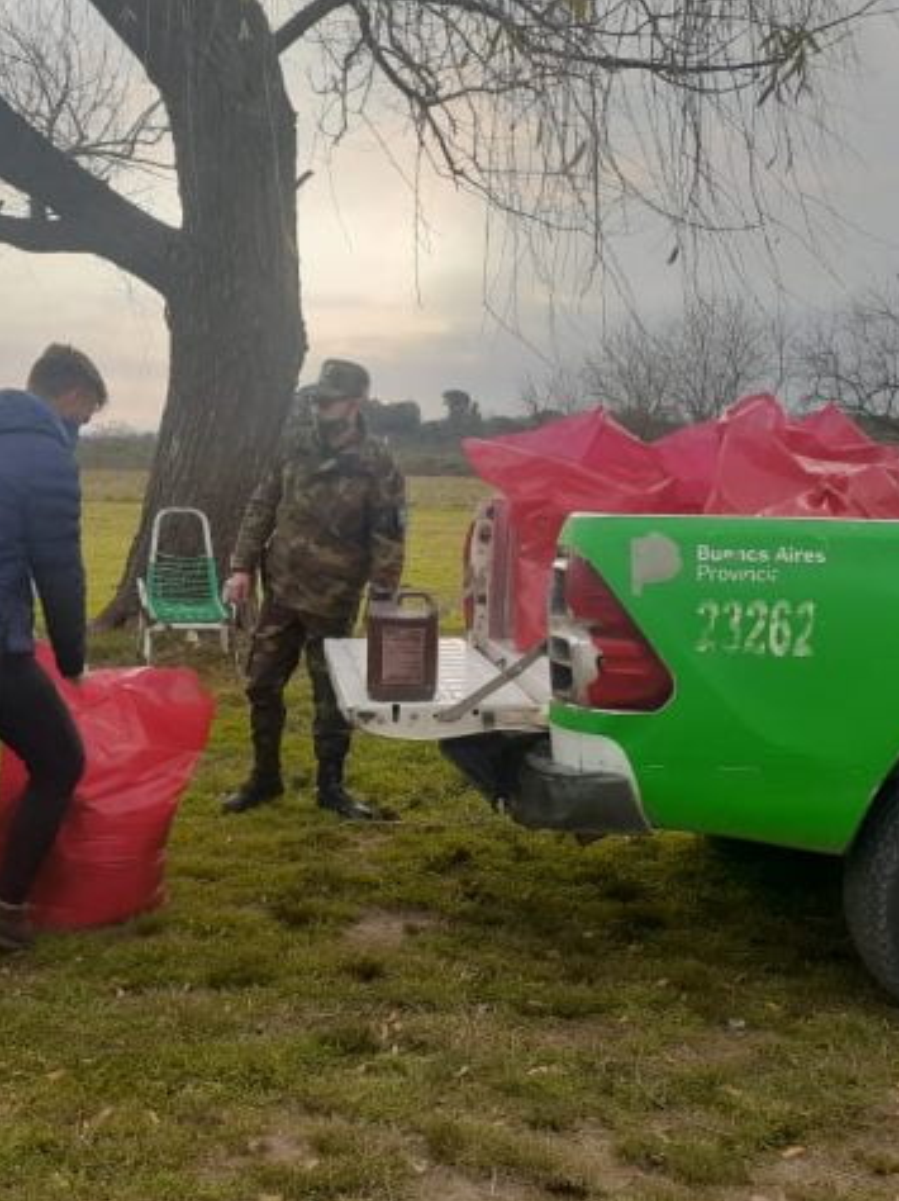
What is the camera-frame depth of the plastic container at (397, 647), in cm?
466.8
